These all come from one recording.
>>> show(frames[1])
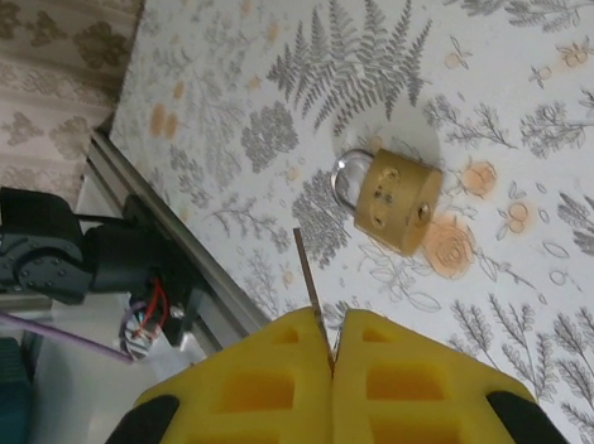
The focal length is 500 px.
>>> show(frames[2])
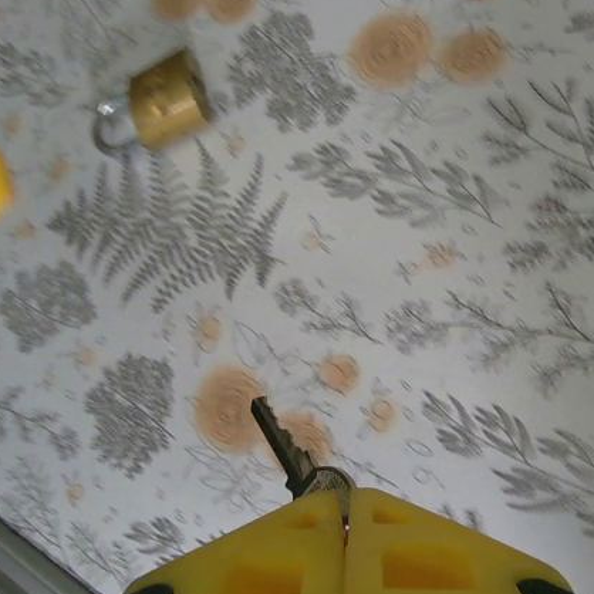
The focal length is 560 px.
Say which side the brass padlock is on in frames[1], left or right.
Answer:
right
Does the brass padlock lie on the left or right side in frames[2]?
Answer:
left
